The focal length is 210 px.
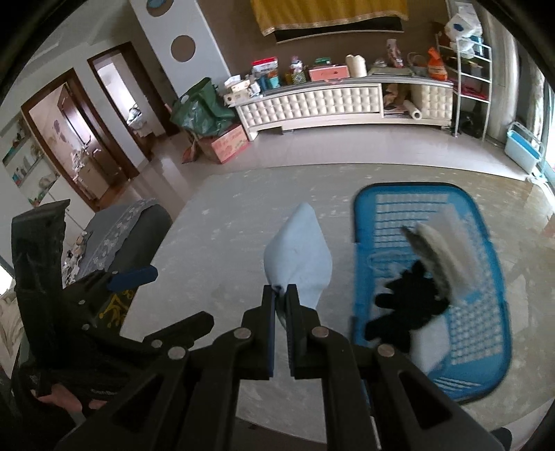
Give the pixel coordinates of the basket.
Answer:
[486,312]

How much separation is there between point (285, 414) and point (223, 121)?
178.0 centimetres

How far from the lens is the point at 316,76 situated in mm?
1107

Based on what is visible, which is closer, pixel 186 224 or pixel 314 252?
pixel 314 252

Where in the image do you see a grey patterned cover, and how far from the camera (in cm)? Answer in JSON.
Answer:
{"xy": [132, 226], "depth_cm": 67.3}

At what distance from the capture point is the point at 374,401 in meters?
0.05

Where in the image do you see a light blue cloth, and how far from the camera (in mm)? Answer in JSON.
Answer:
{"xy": [298, 260], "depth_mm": 144}

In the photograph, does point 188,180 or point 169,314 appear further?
point 188,180

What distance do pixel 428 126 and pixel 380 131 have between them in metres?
0.44

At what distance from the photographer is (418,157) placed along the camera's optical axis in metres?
1.03

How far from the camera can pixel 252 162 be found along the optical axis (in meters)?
1.45

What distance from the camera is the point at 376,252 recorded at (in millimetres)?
324

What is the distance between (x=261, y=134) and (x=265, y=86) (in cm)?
48.1

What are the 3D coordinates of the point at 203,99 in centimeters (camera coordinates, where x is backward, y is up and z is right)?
(-121.5, 97.4, -54.2)

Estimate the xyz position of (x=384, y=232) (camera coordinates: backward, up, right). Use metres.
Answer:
(-0.293, 0.006, 0.157)

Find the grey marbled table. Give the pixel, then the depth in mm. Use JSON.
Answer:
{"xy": [222, 222], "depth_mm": 497}

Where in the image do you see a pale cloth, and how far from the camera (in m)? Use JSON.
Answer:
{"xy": [427, 347], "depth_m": 0.167}

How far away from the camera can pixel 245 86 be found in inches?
49.31

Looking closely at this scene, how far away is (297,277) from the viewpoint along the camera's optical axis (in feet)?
0.46

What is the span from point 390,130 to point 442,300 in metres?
1.47

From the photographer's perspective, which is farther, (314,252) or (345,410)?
(314,252)

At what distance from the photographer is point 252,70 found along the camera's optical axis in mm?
1297
